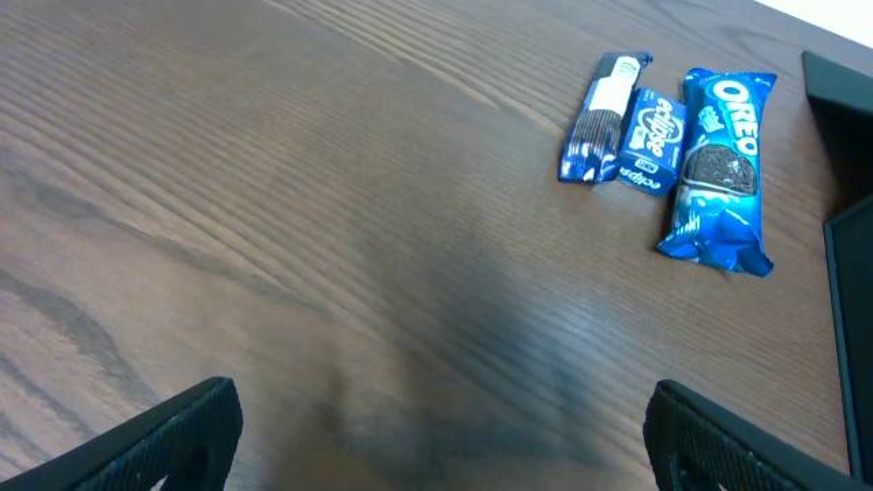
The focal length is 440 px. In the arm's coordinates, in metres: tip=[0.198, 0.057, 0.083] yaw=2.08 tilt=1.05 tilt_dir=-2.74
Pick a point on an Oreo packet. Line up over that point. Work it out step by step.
Oreo packet: pixel (714, 237)
Where the gripper would land: (391, 463)
Offset right in the picture ≈ 0.158 m
Offset up in the picture ≈ 0.107 m
Picture right, in the arm's axes = (cos(yaw), sin(yaw)) = (cos(2.08), sin(2.08)) = (-0.487, 0.873)
Picture up, in the arm's axes = (-sin(yaw), cos(yaw)) = (-0.873, -0.487)
Move = offset right × picture right + offset up × picture up = 0.158 × (-0.487, 0.873) + 0.107 × (-0.873, -0.487) = (-0.170, 0.086) m
New position = tip + move = (0.198, 0.057) + (-0.170, 0.086) = (0.028, 0.143) m
Distance to move = √((-0.170)² + 0.086²) = 0.191 m
Lined up to begin with (within 0.02 m)? 0.191 ≥ 0.02, so no
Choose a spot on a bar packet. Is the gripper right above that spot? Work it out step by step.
Bar packet: pixel (589, 165)
Where the gripper would land: (391, 463)
Offset right in the picture ≈ 0.103 m
Offset up in the picture ≈ 0.159 m
Picture right, in the arm's axes = (cos(yaw), sin(yaw)) = (cos(2.08), sin(2.08)) = (-0.487, 0.873)
Picture up, in the arm's axes = (-sin(yaw), cos(yaw)) = (-0.873, -0.487)
Move = offset right × picture right + offset up × picture up = 0.103 × (-0.487, 0.873) + 0.159 × (-0.873, -0.487) = (-0.189, 0.012) m
New position = tip + move = (0.198, 0.057) + (-0.189, 0.012) = (0.009, 0.069) m
Distance to move = √((-0.189)² + 0.012²) = 0.189 m
Lined up (within 0.02 m)? 0.189 ≥ 0.02, so no
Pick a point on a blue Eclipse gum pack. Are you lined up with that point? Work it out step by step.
Blue Eclipse gum pack: pixel (649, 154)
Where the gripper would land: (391, 463)
Offset right in the picture ≈ 0.142 m
Offset up in the picture ≈ 0.169 m
Picture right, in the arm's axes = (cos(yaw), sin(yaw)) = (cos(2.08), sin(2.08)) = (-0.487, 0.873)
Picture up, in the arm's axes = (-sin(yaw), cos(yaw)) = (-0.873, -0.487)
Move = offset right × picture right + offset up × picture up = 0.142 × (-0.487, 0.873) + 0.169 × (-0.873, -0.487) = (-0.217, 0.042) m
New position = tip + move = (0.198, 0.057) + (-0.217, 0.042) = (-0.019, 0.099) m
Distance to move = √((-0.217)² + 0.042²) = 0.221 m
Lined up (within 0.02 m)? 0.221 ≥ 0.02, so no
